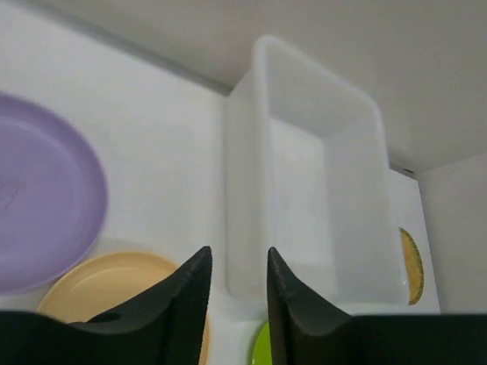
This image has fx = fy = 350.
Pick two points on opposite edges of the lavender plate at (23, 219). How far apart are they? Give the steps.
Real size ≈ 19.7 cm
Edges: (39, 105), (39, 286)
Apparent size = 286 - 105 = 181 px
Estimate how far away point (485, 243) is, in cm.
85.9
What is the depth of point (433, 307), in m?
0.877
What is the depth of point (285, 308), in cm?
8.3
